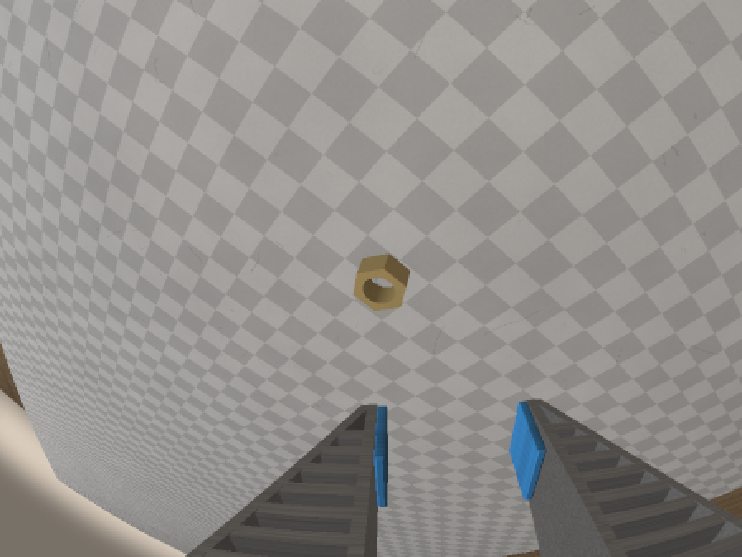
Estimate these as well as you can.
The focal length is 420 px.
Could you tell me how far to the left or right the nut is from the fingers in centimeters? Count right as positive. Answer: -2.0
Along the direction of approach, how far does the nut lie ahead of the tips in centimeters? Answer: 5.1
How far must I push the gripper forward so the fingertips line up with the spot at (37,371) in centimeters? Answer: 15.9
